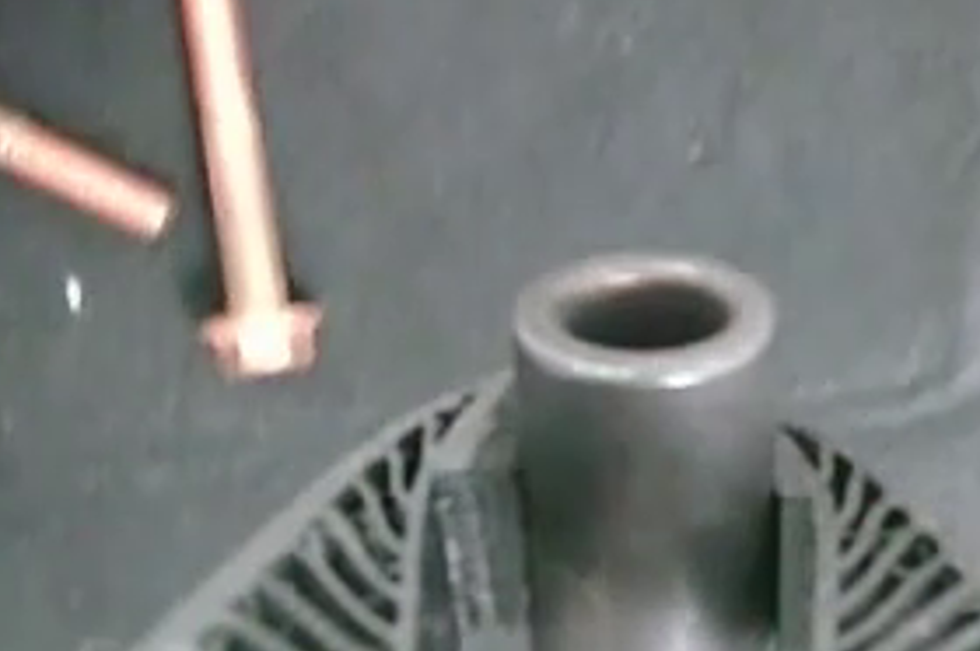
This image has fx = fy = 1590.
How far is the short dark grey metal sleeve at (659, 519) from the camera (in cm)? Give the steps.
Physical size ≈ 1.9 cm
Edge pixels: (523, 519), (775, 519)
Size in the image = 775 - 523 = 252 px
Distance = focal length · physical size / size in the image = 1590 · 1.9 / 252 = 12.0 cm
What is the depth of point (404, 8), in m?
0.27
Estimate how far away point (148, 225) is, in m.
0.27
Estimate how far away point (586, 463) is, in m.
0.12
